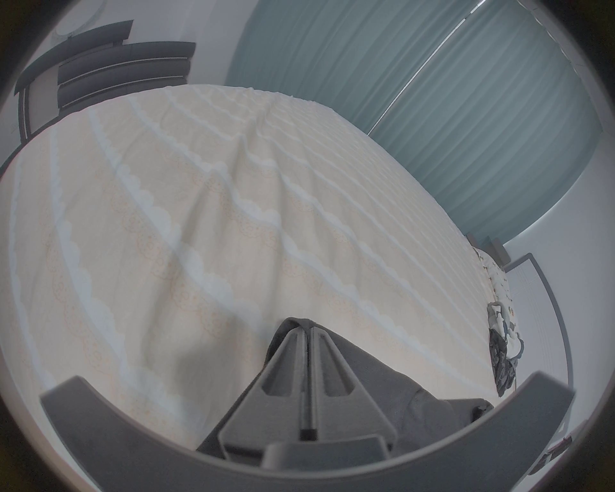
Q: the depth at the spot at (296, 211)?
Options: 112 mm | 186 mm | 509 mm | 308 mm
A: 186 mm
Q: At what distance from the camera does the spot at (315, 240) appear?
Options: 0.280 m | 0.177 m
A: 0.177 m
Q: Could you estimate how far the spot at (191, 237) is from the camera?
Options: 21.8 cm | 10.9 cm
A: 10.9 cm
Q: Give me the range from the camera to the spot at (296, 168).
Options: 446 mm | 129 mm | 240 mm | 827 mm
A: 240 mm
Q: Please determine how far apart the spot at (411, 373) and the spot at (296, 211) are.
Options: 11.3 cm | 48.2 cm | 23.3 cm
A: 23.3 cm
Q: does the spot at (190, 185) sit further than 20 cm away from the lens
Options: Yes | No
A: No
